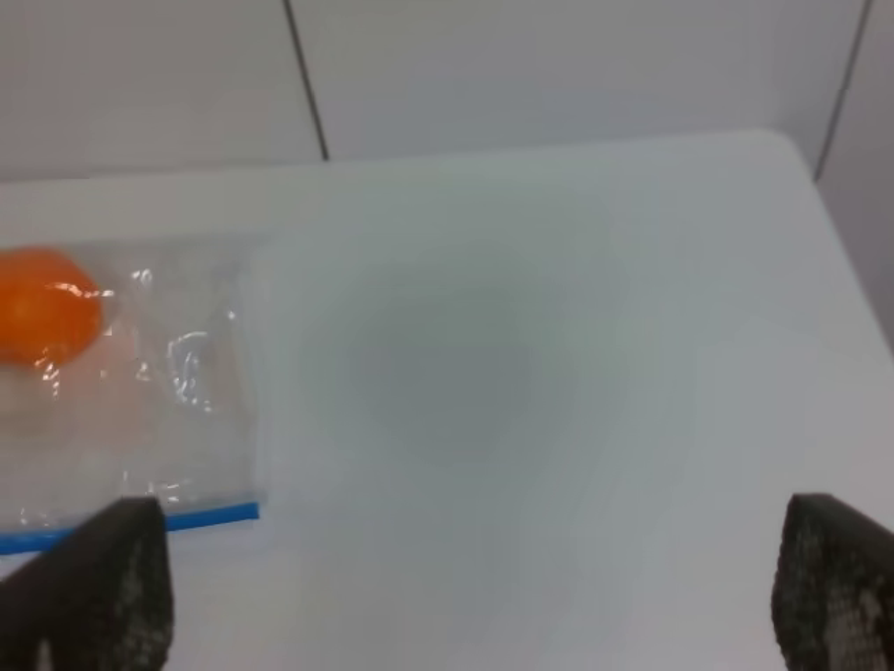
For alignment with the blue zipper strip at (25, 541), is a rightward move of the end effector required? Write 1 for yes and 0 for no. 0
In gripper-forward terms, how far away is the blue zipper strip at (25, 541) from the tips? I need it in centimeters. 30
